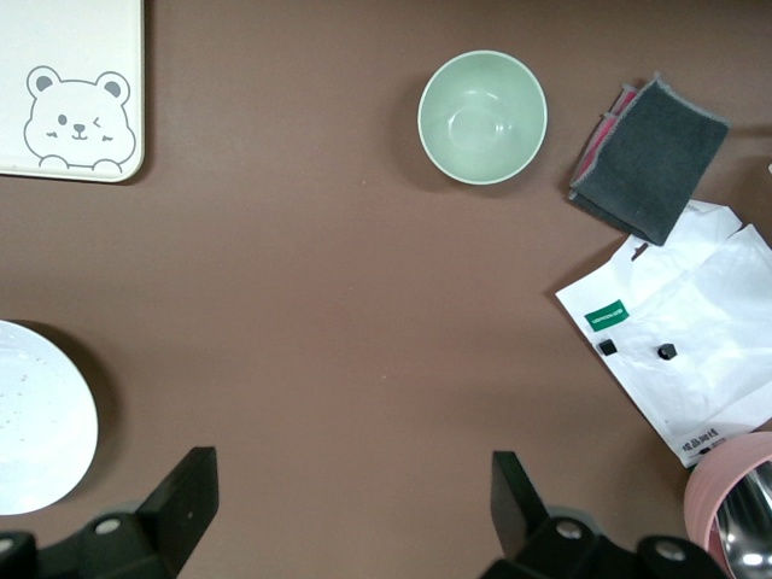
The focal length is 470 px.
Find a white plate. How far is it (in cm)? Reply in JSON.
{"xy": [50, 427], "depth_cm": 53.2}
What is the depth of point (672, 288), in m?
0.51
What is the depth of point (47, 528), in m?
0.56
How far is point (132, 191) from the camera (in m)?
0.50
